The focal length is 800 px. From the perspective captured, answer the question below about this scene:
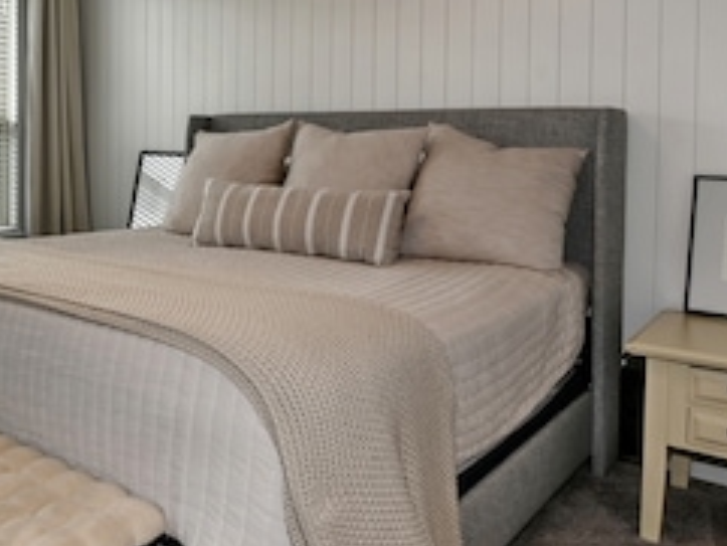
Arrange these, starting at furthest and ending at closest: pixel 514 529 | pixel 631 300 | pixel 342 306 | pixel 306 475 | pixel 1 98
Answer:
pixel 1 98 > pixel 631 300 > pixel 514 529 > pixel 342 306 > pixel 306 475

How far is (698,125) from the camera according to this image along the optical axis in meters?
3.10

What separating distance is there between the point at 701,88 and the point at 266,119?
5.90 ft

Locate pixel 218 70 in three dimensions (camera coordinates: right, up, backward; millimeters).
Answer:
(-775, 1077, -4103)

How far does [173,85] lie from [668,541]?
3.04m

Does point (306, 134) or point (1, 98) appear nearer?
point (306, 134)

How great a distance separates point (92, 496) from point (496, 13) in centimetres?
254

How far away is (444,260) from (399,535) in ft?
4.55

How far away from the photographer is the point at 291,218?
9.69ft

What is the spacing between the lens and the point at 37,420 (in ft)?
6.07

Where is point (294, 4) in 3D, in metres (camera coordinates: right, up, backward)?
(-0.35, 1.32, -3.81)

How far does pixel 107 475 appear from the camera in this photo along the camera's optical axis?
1.74m

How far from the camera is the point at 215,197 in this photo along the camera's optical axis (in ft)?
10.3

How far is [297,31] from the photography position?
3.83m

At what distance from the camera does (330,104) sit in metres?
3.79

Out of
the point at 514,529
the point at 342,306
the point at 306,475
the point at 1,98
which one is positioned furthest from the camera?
the point at 1,98

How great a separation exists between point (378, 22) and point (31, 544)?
280 cm

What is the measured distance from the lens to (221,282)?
83.0 inches

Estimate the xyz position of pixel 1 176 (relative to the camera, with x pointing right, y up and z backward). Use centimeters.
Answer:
(-215, 56, -438)

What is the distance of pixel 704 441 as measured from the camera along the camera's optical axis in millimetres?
2576

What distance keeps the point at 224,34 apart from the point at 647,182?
6.89ft

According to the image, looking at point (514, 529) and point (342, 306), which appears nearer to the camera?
point (342, 306)

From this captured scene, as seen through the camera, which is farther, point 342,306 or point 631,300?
point 631,300
